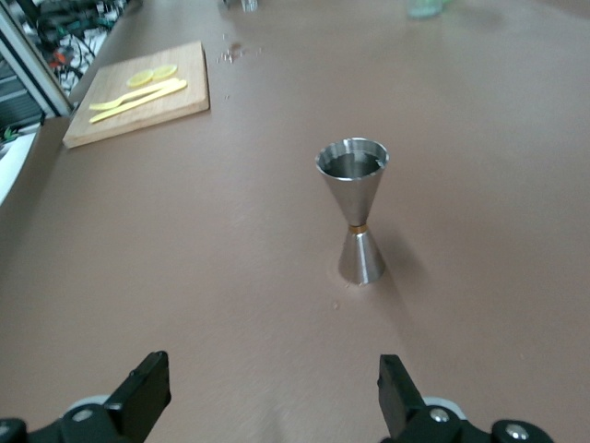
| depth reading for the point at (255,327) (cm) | 29 |
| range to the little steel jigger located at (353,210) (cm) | 25 |
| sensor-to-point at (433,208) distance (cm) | 35 |
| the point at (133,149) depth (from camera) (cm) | 54 |
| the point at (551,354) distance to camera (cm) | 23 |
